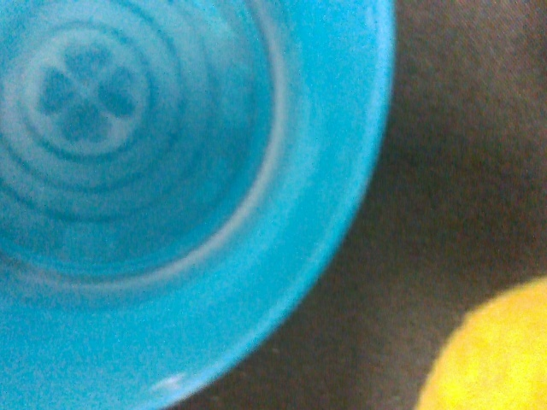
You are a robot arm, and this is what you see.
depth offset the surface at [226, 387] relative to the surface at [49, 371]: 1.2 inches
Euclidean the surface at [377, 231]–the surface at [209, 359]: 2.3 inches
the surface at [377, 231] camera depth: 4.7 inches
